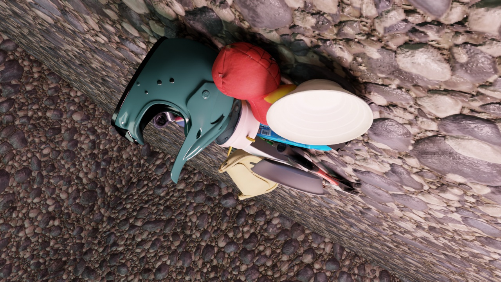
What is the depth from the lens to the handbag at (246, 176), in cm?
138.3
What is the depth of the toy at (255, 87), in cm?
67.8
